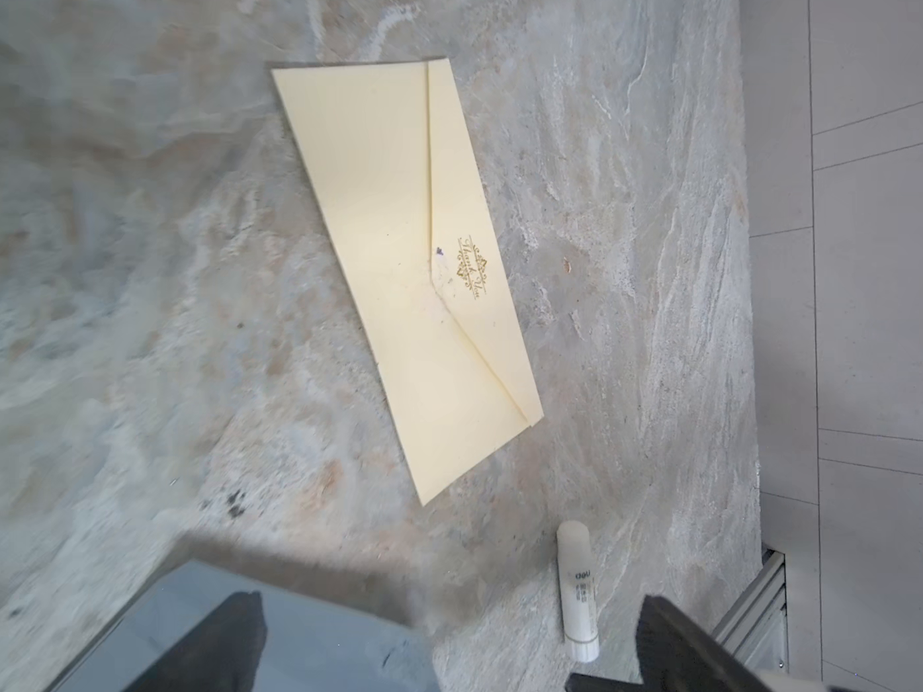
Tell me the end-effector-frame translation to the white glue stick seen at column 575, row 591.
Right 9.3 cm, down 19.6 cm and forward 15.5 cm.

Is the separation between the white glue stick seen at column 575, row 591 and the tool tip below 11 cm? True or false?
False.

